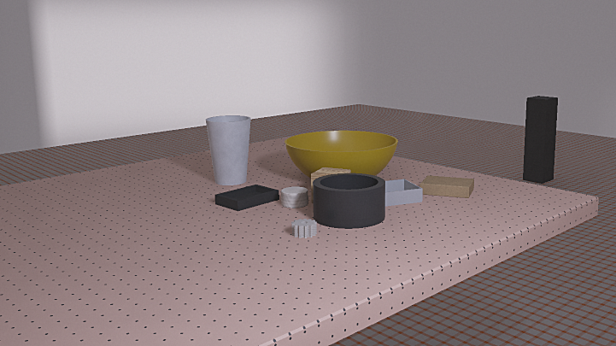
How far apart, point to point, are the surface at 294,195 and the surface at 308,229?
121 mm.
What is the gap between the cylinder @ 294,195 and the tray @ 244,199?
16 mm.
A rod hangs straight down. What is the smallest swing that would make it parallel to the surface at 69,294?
90 deg.
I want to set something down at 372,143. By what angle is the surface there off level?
68 deg.
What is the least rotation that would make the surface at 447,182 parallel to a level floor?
2 deg.
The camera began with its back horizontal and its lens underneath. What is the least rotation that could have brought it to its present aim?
76 deg.
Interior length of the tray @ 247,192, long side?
64 mm.
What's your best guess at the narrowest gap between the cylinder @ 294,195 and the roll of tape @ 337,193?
31 mm.
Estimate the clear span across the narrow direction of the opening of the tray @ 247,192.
40 mm.
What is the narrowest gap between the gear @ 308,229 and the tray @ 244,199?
120 mm.
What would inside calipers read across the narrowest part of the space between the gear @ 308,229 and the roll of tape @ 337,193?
23 mm.
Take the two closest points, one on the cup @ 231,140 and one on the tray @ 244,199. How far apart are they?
62 mm.
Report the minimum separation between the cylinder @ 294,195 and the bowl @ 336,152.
56 mm.
